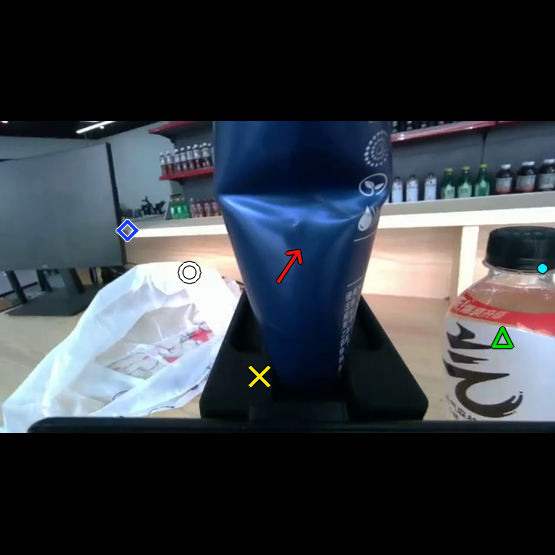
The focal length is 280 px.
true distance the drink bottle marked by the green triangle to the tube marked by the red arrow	14.2 centimetres
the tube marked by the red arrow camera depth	5.3 centimetres
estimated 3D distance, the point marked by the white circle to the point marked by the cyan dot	50.1 centimetres
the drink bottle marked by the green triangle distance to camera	13.9 centimetres
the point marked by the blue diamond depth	70.7 centimetres
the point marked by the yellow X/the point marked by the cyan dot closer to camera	The point marked by the yellow X
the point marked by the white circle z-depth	54.0 centimetres
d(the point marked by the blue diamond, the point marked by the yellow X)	74.8 centimetres
